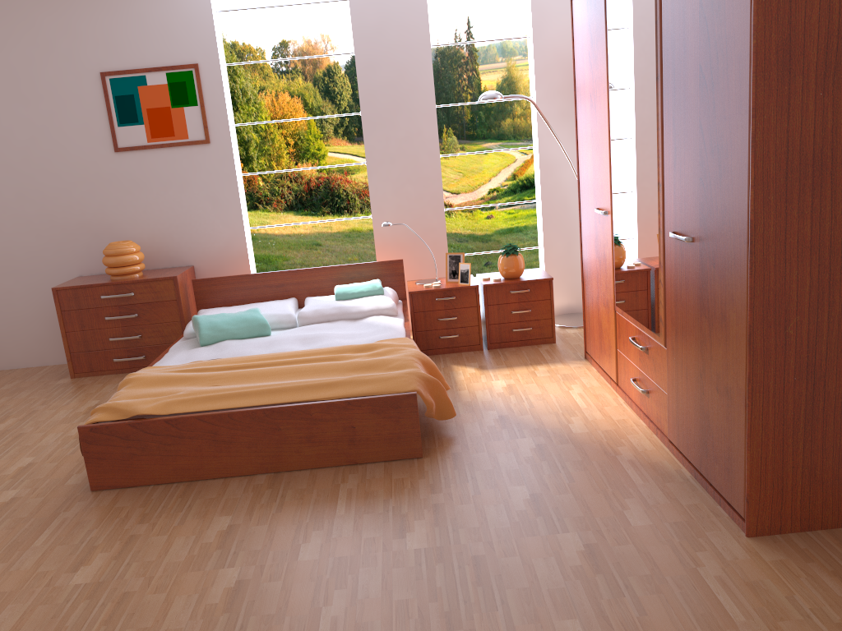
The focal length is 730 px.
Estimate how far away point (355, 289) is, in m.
4.670
